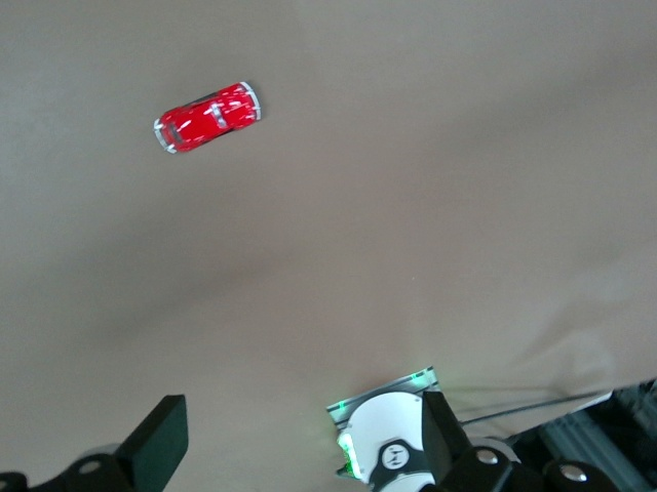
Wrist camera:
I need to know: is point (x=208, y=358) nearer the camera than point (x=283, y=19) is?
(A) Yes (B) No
(B) No
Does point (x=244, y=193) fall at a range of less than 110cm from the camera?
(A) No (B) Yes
(B) Yes
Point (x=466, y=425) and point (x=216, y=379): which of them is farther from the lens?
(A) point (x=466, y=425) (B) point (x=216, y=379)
(A) point (x=466, y=425)
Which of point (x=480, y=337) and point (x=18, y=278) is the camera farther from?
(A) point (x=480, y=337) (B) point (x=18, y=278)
(A) point (x=480, y=337)
